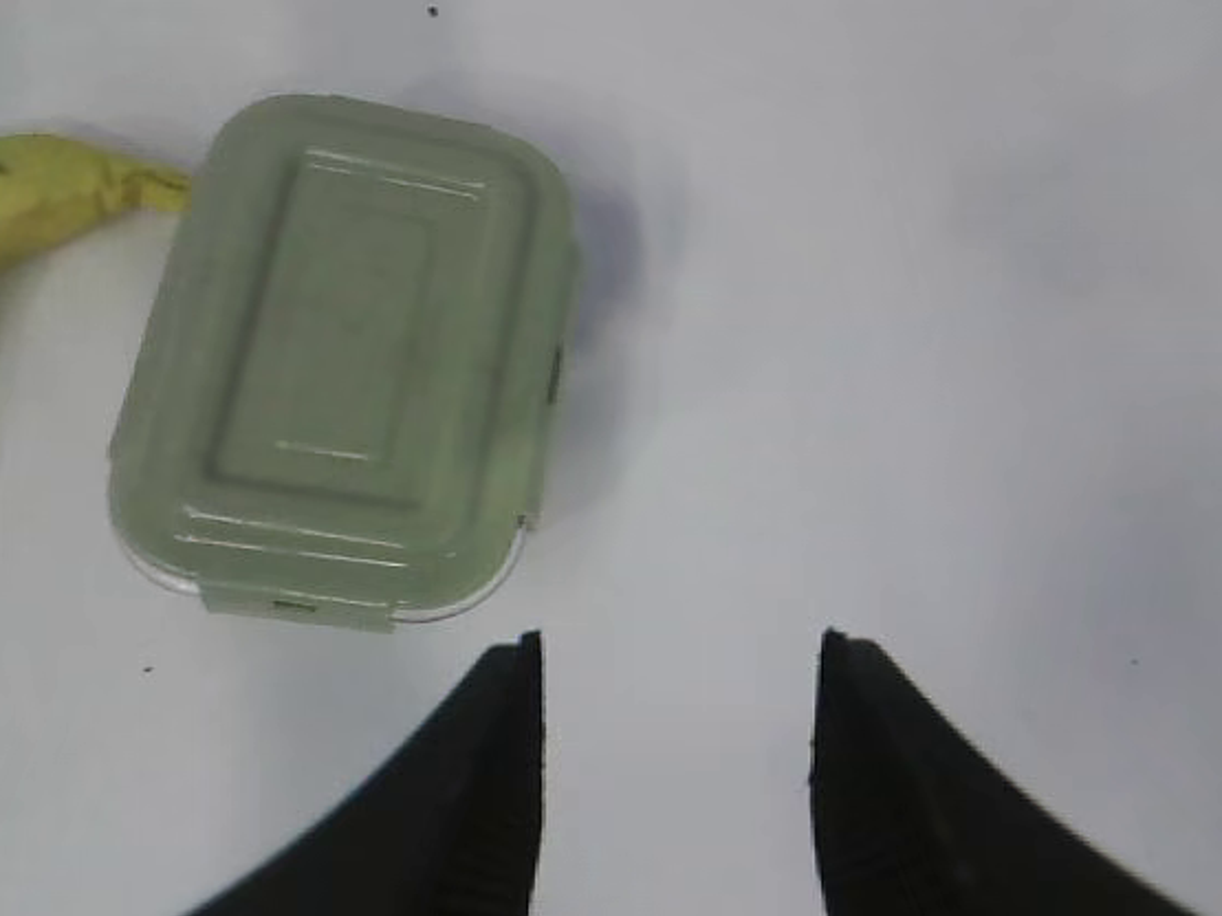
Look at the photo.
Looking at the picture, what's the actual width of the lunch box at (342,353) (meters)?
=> 0.10 meters, roughly.
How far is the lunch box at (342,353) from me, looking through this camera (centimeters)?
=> It's 28 centimeters away.
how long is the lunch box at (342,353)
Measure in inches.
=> Maybe 6 inches.
